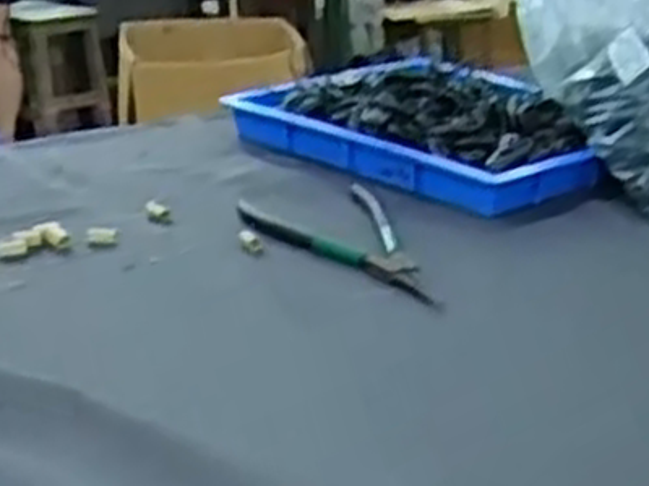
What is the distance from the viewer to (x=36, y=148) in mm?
1123

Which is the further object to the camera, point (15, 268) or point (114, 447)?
point (15, 268)

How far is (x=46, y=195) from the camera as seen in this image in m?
0.977

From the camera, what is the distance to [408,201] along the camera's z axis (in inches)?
37.56

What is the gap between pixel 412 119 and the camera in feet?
3.525

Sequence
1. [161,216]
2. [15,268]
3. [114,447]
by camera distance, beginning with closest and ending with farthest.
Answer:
1. [114,447]
2. [15,268]
3. [161,216]

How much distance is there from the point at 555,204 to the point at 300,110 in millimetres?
267

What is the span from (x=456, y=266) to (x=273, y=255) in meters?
0.135

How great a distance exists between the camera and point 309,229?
2.925 feet

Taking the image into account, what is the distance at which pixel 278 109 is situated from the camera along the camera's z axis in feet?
3.600

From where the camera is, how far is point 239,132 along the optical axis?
1.130 m

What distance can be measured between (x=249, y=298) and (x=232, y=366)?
0.050m

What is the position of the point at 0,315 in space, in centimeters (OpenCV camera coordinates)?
(-21.0, 4.8, 80.5)

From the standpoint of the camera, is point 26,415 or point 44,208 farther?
point 44,208

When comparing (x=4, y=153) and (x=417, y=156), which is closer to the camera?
(x=417, y=156)

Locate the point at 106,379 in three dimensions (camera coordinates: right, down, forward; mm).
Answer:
(-140, 89, 784)

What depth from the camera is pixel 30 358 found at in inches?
31.13

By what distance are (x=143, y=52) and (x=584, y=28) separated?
1.839m

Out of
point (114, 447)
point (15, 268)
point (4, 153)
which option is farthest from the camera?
point (4, 153)

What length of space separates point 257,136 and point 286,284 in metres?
0.314

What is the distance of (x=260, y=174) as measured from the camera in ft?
3.398

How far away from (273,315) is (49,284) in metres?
0.153

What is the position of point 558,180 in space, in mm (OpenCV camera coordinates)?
(197, -53, 1007)
